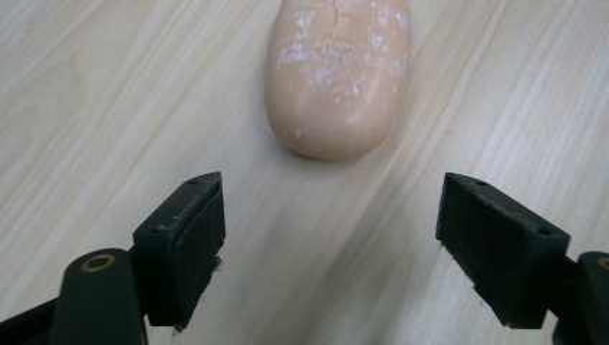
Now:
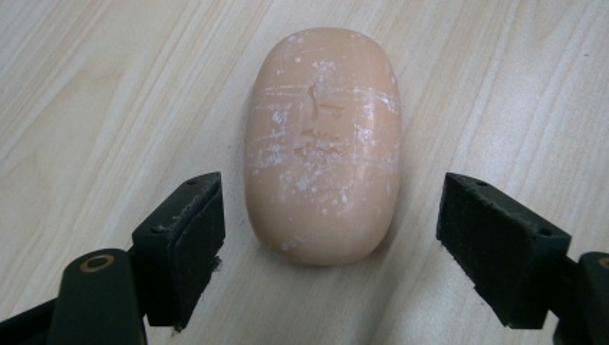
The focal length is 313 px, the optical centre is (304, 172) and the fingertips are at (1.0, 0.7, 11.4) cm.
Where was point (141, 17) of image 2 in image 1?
out of view
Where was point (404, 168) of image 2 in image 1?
[409, 89]
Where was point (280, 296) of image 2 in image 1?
[287, 192]
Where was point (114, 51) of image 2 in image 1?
out of view
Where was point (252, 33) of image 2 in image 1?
out of view
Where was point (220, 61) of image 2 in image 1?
out of view
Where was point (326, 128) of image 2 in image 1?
[344, 32]
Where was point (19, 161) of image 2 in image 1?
[58, 62]
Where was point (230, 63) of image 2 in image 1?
out of view
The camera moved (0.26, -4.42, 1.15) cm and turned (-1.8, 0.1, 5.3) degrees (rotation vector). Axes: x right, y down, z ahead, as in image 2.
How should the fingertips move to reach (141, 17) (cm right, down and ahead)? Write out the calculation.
Same point in image 1: out of view, so can't triangulate
Estimated depth: about 15.3 cm
Right of the camera: about -8.1 cm
Down from the camera: about -7.7 cm
From the fingertips = (right, down, depth) - fingertips = (-8.1, -7.7, 15.3) - (1.0, 0.7, 11.4) = (-9.1, -8.4, 3.9) cm
If I closed now, would that point be between the fingertips? no
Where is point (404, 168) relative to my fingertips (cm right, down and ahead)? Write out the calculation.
Same point in image 1: (409, 89)
Lens distortion: small
Corrected for the turn = (409, 89) rotated by (1.8, -0.1, -5.3) degrees = (401, 69)
Disparity in y = 69 - 168 = -99 px
Pixels from centre = 69 - 172 = -103 px
Depth = (focal length * move down - pixels from centre * move ahead) / disparity = (313 * (-4.42) - (-103) * 1.15) / (-99) = (-1383.46 - (-118.45)) / (-99) = -1265.01 / (-99) = 12.8 cm
Right of the camera = (x - centre x) * depth / focal length = (404 - 304) * 12.8 / 313 = 4.1 cm
Down from the camera = (y - centre y) * depth / focal length = (168 - 172) * 12.8 / 313 = -0.2 cm
From the fingertips = (right, down, depth) - fingertips = (4.1, -0.2, 12.8) - (1.0, 0.7, 11.4) = (3.1, -0.9, 1.4) cm
If I closed now, would that point be between the fingertips? no
